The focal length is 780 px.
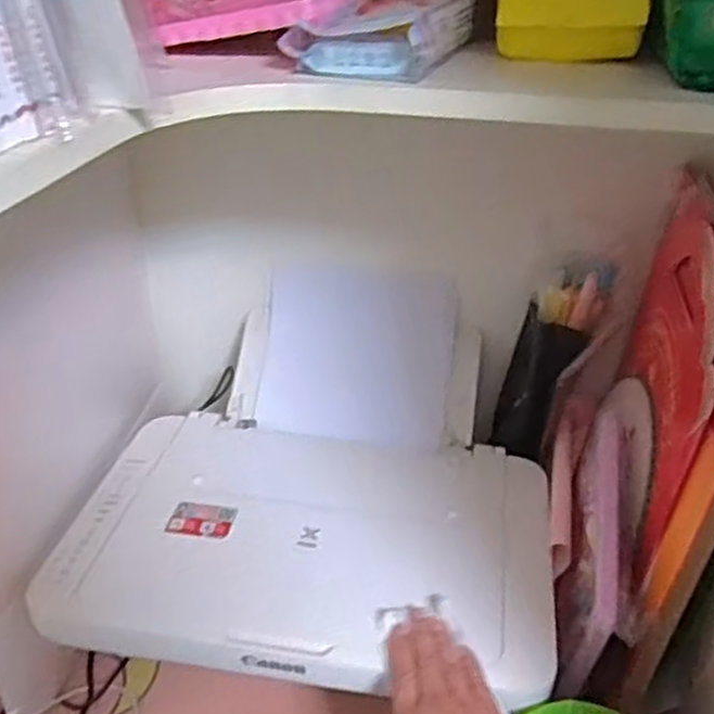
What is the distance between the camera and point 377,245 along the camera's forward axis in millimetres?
927

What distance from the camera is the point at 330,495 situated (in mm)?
731

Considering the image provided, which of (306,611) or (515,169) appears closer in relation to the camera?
(306,611)

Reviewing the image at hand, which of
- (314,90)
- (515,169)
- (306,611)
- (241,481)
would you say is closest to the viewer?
(314,90)

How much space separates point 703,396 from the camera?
20.94 inches

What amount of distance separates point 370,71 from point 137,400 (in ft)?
1.689

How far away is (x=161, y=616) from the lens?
62.7 centimetres

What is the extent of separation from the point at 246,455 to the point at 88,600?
0.691ft

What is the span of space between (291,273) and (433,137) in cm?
22.9

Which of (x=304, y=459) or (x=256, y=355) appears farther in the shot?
(x=256, y=355)

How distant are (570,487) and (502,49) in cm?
40.3

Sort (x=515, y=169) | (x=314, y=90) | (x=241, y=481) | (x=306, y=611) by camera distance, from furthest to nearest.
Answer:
1. (x=515, y=169)
2. (x=241, y=481)
3. (x=306, y=611)
4. (x=314, y=90)

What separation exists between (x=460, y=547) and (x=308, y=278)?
0.392m

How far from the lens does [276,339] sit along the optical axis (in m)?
0.904

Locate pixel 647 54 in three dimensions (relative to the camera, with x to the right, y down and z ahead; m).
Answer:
(0.204, -0.213, 0.541)

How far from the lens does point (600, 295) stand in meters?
0.754

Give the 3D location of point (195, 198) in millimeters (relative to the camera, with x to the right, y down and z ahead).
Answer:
(-184, -182, 887)

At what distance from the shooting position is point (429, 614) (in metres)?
0.607

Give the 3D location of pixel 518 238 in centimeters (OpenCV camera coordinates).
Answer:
(18.2, -13.4, 87.2)

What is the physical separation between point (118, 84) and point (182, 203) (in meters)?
0.478

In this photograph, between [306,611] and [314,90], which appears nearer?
[314,90]

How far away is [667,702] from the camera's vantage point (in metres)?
0.620

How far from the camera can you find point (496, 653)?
585 millimetres
